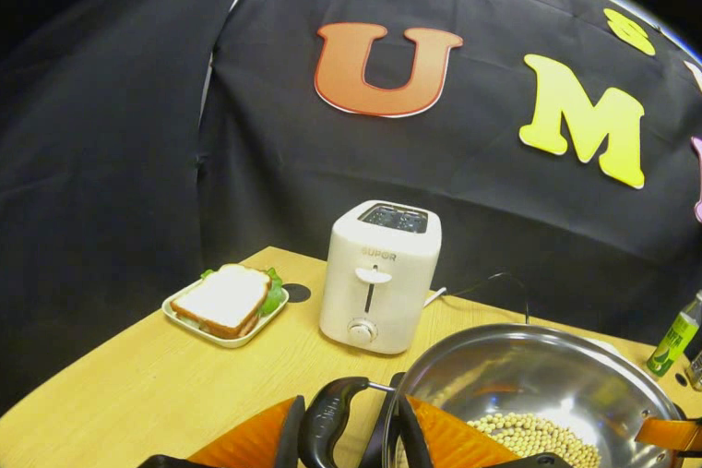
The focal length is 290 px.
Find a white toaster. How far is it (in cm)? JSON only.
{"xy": [385, 237], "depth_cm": 28.7}
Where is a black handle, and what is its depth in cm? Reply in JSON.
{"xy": [327, 414], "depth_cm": 13.1}
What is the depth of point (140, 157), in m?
0.43
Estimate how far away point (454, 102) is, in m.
0.45
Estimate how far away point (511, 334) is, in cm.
22.3
